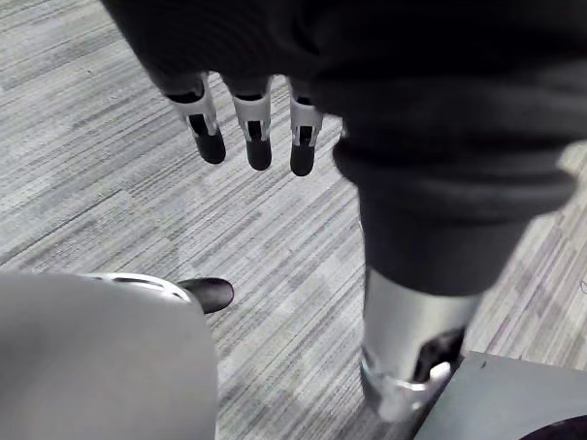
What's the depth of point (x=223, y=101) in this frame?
68.2 centimetres
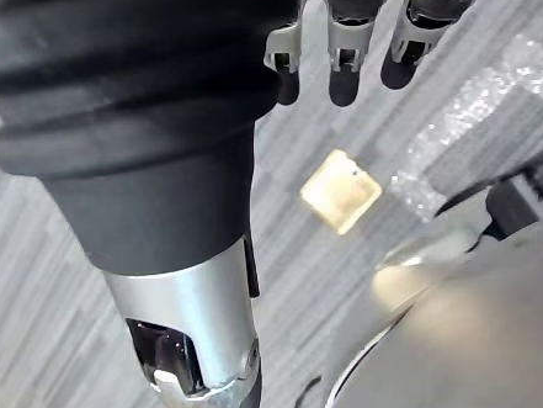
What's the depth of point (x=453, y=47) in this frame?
56.8 centimetres
